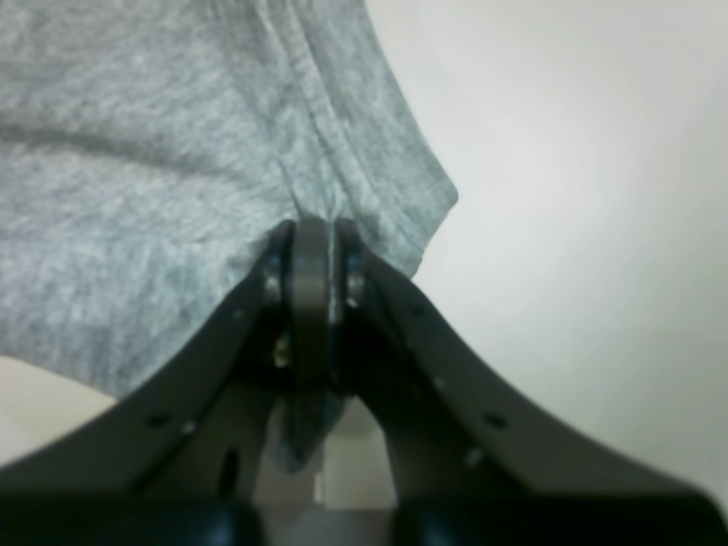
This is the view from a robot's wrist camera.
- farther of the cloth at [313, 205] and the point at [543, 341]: point at [543, 341]
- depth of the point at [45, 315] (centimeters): 11.1
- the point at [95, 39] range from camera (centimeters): 11.5
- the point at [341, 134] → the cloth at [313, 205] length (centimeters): 2.3
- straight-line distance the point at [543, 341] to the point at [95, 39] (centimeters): 16.8
